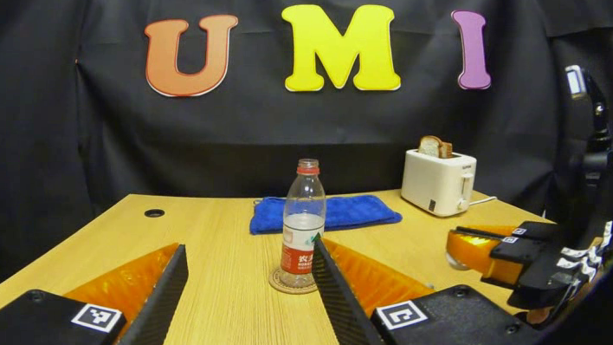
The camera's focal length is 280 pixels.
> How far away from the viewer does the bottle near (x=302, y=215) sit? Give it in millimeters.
Roughly 361mm.
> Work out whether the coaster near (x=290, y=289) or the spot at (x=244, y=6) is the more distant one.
The spot at (x=244, y=6).
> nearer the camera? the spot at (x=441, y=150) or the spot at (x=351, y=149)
The spot at (x=441, y=150).
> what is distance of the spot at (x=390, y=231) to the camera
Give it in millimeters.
Roughly 569mm.
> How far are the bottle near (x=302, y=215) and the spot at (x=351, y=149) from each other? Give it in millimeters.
Roughly 449mm.
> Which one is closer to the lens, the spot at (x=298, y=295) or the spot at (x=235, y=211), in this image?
The spot at (x=298, y=295).
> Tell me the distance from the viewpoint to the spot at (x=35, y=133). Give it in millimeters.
Roughly 475mm.
